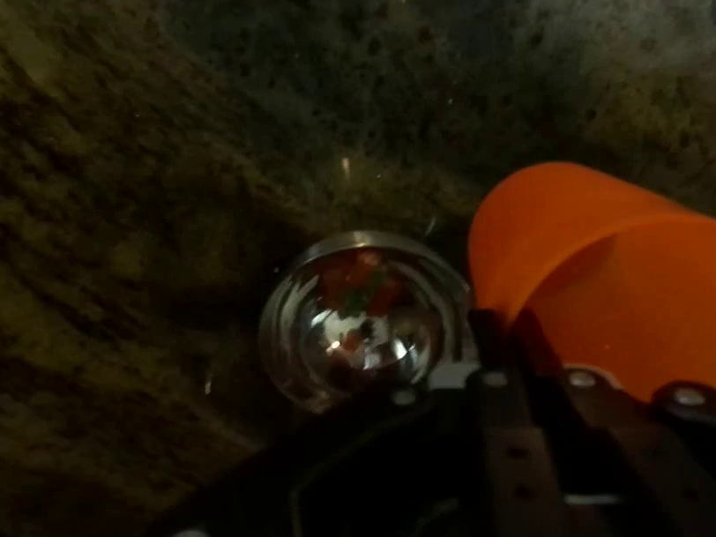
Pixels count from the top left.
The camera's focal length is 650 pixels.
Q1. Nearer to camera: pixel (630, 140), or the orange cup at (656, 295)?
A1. The orange cup at (656, 295).

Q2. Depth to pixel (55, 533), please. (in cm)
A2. ~50.8 centimeters.

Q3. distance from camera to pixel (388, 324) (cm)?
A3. ~39.7 centimeters.

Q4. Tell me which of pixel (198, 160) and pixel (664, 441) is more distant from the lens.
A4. Pixel (198, 160).

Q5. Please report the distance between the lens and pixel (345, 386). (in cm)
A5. ~41.3 centimeters.

